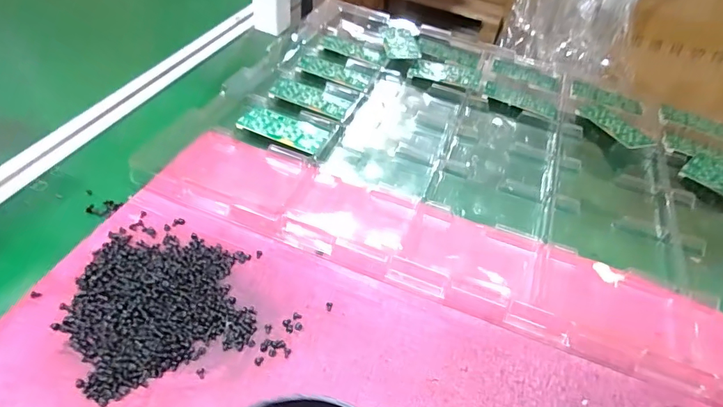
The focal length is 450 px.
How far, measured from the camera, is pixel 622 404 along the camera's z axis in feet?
1.06

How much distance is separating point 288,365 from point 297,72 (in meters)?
0.37

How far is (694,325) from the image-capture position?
1.218ft

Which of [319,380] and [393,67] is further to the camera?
[393,67]

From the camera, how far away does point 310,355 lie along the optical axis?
0.33 meters

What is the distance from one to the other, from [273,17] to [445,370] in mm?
520

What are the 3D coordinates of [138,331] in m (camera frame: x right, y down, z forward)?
(-0.157, 0.090, 0.317)

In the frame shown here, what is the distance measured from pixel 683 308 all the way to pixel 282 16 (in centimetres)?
58.1

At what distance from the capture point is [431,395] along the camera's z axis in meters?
0.32

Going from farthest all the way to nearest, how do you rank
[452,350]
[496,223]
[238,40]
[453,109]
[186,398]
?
[238,40] → [453,109] → [496,223] → [452,350] → [186,398]

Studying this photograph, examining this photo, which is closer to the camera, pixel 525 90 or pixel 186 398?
pixel 186 398

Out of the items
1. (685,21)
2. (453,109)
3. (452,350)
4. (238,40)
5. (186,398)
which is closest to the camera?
(186,398)

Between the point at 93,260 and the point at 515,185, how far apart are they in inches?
15.51

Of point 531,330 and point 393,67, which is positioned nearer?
point 531,330

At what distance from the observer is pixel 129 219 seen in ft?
1.28

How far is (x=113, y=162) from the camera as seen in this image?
0.44 meters

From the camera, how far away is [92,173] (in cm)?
42.8

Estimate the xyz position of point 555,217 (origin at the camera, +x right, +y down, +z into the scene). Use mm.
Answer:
(189, 13, 439)

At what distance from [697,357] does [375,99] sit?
0.40 m

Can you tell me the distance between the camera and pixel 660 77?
0.83 metres

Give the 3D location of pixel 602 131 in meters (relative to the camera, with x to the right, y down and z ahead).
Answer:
(0.293, -0.088, 0.547)

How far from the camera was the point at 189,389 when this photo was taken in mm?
303

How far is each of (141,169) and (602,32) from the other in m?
0.71
